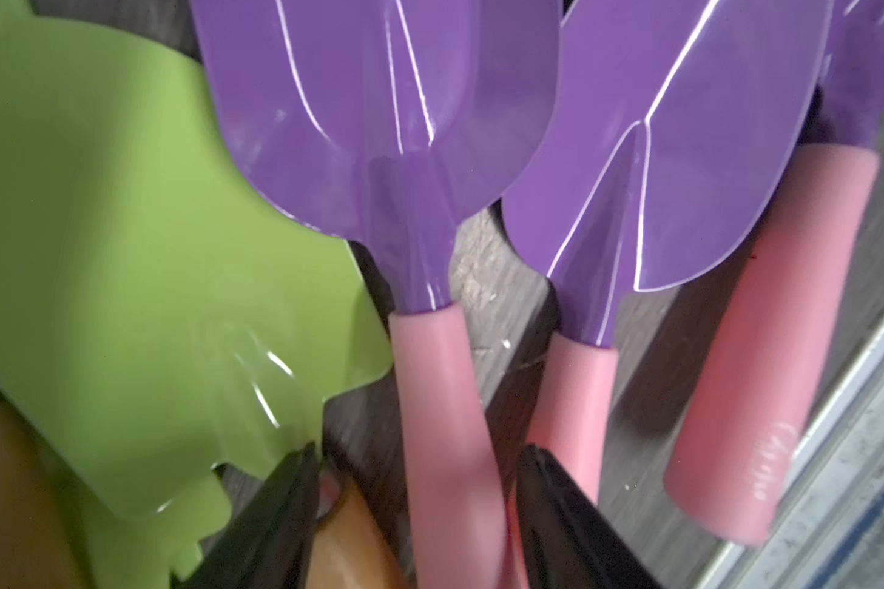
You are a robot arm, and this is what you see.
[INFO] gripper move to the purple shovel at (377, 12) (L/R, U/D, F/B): Left 0.007 meters, up 0.090 meters, forward 0.031 meters.
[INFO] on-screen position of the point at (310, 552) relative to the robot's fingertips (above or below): Below.
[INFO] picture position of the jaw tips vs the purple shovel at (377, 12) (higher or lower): Lower.
